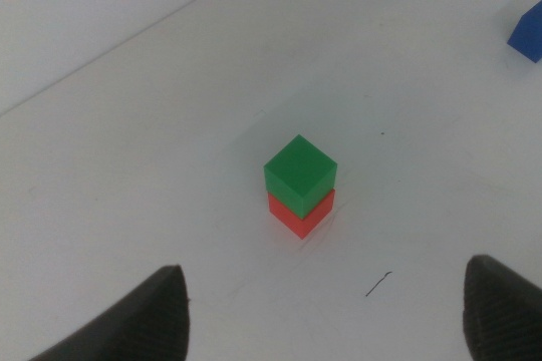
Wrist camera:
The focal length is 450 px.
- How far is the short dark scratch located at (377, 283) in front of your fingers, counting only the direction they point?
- 30.8 cm.
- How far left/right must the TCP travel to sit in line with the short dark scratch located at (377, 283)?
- Right 6.4 cm.
